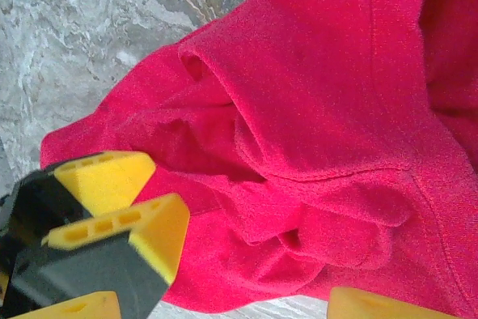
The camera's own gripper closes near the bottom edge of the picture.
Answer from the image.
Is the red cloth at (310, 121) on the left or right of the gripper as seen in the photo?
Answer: Right.
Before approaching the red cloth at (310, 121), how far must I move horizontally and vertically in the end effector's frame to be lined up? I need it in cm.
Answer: 4.1 centimetres to the right / 3.6 centimetres up.
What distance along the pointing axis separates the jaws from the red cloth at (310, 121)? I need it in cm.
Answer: 7.6 centimetres.
